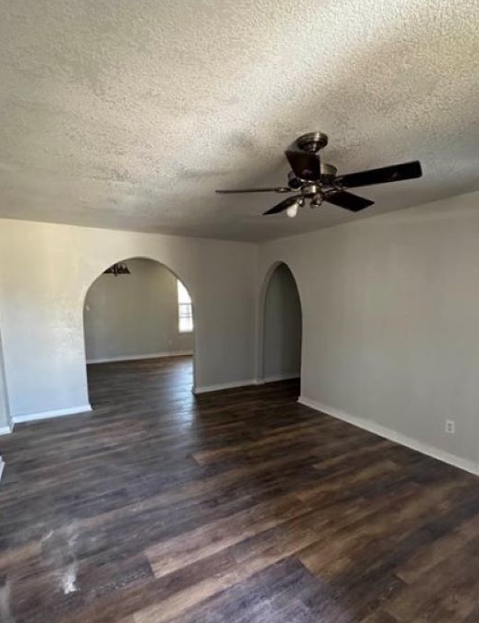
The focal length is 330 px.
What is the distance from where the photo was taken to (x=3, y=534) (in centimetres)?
206

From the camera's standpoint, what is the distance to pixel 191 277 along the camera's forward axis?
508 cm

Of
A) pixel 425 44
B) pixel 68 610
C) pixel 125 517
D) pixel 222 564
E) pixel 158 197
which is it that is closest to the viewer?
pixel 425 44

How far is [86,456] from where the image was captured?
3.13 metres

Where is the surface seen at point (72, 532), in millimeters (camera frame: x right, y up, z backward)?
(-1141, -1517, -2098)

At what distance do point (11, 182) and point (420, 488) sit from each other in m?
4.11

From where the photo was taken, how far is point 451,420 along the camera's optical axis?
3.11 metres

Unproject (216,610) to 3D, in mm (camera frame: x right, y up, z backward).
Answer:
(-118, -1533, -1564)

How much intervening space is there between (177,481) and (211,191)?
2499 millimetres

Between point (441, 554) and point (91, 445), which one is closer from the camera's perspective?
point (441, 554)

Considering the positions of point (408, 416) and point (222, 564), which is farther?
point (408, 416)

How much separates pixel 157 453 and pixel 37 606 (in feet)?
5.47

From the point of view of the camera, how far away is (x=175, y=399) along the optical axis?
4922mm

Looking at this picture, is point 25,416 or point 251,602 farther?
point 25,416

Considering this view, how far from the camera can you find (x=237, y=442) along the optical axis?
11.4ft

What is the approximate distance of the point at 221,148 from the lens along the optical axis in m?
2.04

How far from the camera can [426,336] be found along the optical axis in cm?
334

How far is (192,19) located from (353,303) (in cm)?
345

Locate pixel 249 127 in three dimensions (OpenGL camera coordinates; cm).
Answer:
(5, 95, -180)

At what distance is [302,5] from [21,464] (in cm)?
378

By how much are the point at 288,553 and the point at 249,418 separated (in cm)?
222

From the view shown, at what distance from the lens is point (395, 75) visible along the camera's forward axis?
142cm

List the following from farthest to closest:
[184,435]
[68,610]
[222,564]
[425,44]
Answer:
[184,435], [222,564], [68,610], [425,44]
